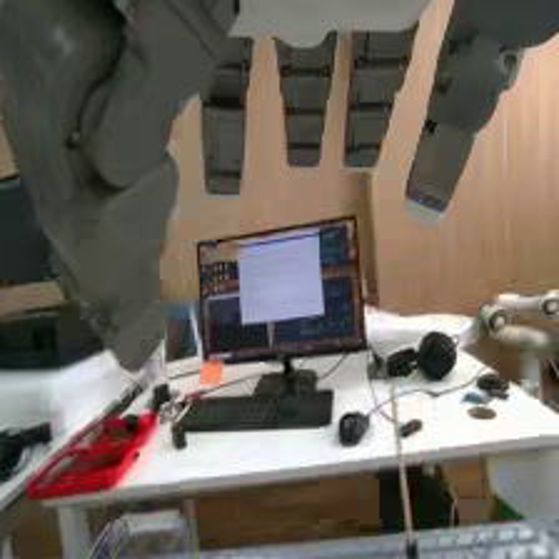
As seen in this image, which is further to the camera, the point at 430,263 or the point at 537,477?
the point at 430,263

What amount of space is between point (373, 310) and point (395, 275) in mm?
1537

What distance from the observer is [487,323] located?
2.385 meters

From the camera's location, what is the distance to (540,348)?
7.663 ft

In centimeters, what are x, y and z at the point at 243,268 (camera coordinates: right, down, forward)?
(-13.3, -2.5, 114.9)

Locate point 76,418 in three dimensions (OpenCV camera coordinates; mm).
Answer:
(-663, 337, 1086)

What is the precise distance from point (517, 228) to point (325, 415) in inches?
95.49

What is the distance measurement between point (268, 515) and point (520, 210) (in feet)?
7.949

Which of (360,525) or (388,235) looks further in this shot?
(388,235)

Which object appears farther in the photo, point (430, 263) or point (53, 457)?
point (430, 263)

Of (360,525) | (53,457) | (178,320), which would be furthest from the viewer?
(178,320)

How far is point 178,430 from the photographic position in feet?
2.967

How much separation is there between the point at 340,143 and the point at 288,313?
1909mm

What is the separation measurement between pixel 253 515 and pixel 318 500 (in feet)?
1.150

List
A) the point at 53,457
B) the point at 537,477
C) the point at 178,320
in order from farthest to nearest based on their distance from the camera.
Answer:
the point at 178,320
the point at 53,457
the point at 537,477

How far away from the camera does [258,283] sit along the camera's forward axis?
3.725 feet

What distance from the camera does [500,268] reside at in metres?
2.576

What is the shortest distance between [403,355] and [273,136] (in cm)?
200.8

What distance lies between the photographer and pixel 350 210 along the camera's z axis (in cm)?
275.8

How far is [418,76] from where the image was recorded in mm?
2530

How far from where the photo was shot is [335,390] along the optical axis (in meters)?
1.055

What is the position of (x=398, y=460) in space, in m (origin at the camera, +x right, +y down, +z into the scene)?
(0.245, 0.293, 0.727)

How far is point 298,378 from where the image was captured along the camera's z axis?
1.150 metres
